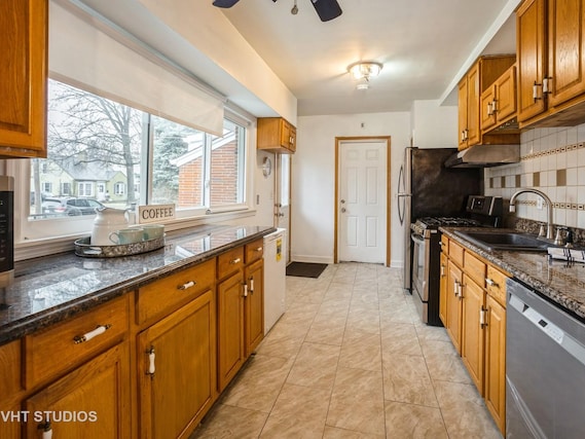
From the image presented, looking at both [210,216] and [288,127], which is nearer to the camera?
[210,216]

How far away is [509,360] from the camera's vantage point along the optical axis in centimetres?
148

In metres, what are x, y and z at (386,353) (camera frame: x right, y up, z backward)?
(0.68, -0.98, -2.56)

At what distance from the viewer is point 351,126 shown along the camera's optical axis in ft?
18.0

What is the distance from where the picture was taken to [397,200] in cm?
512

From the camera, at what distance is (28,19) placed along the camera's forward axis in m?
0.97

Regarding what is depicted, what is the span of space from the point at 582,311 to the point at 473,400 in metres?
1.31

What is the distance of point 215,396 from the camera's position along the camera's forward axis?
1.76 metres

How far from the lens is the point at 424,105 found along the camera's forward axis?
4.59 meters

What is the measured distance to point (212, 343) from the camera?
1.72m

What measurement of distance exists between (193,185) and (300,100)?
2405 millimetres

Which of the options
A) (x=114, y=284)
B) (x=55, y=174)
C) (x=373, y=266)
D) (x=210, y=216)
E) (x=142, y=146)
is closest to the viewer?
(x=114, y=284)

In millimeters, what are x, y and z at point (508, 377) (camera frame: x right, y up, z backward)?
(909, -668, -1491)

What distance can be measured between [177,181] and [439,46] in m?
2.49

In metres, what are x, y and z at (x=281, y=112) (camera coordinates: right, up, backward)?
(-0.13, 1.20, -3.86)

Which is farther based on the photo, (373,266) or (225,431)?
(373,266)

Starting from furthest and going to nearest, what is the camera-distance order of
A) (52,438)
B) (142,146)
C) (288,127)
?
(288,127) → (142,146) → (52,438)

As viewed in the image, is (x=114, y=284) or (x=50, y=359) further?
(x=114, y=284)

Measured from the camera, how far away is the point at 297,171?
5.70 meters

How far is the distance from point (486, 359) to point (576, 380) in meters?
0.87

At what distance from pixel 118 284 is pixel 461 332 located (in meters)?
2.13

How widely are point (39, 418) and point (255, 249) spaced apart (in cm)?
163

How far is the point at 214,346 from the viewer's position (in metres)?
1.75
